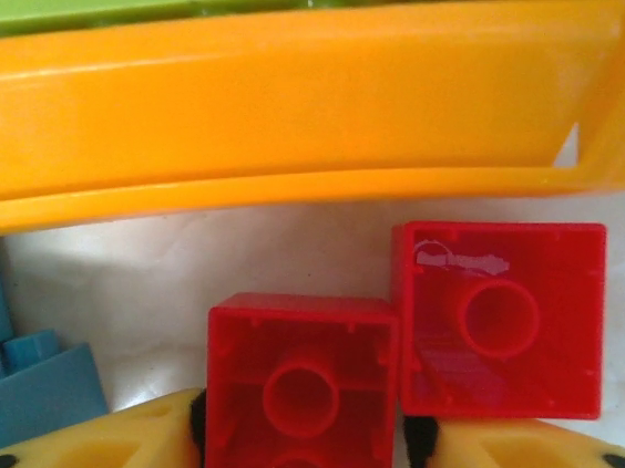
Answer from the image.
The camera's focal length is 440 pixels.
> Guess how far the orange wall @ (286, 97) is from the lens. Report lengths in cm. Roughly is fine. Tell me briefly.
Around 6 cm.
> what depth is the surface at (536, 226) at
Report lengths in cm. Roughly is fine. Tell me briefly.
Somewhere near 7 cm.
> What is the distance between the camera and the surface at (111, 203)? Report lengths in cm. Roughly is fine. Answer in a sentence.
It's 6 cm away.
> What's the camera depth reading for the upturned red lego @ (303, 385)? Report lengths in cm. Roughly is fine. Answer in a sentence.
It's about 8 cm away.
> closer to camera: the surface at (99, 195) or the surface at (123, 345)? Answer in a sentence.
The surface at (99, 195) is nearer.
